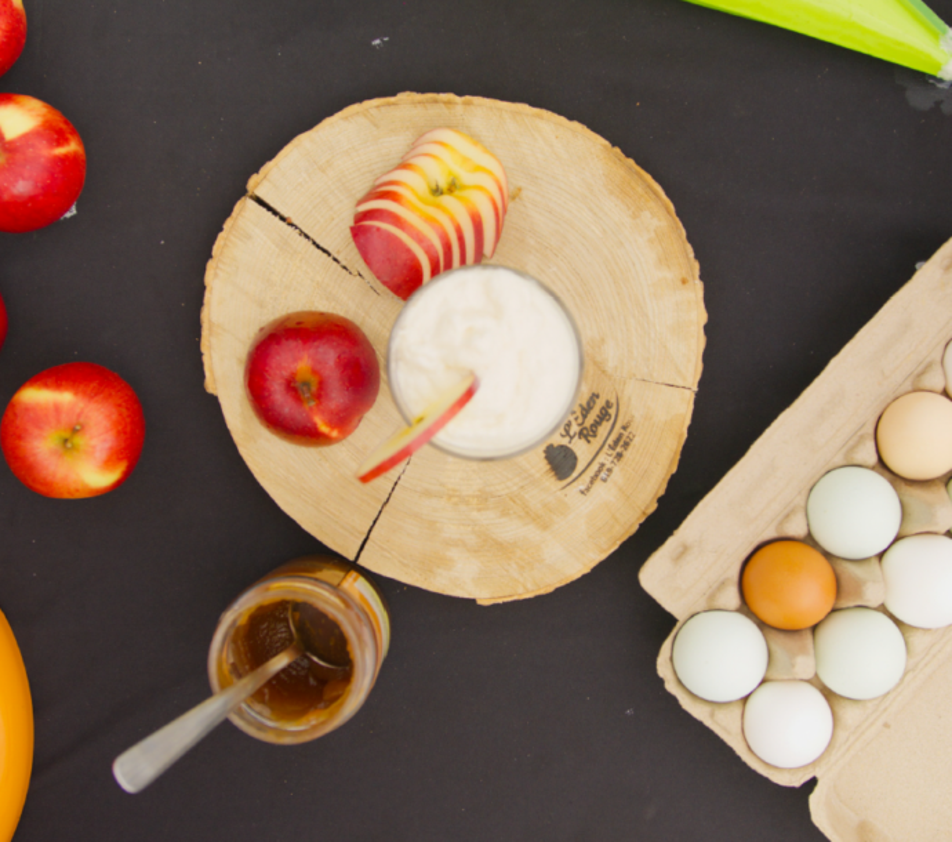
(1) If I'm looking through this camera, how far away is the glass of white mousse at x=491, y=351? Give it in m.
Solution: It's 0.356 metres away.
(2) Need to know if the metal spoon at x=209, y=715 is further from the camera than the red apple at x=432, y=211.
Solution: no
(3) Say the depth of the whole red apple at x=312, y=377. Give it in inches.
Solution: About 14.7 inches from the camera.
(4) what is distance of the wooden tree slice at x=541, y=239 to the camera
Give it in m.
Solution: 0.410 metres or so.
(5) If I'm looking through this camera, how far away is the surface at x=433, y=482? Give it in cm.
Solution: The depth is 41.7 centimetres.
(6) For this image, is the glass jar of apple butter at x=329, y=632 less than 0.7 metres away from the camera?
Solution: yes
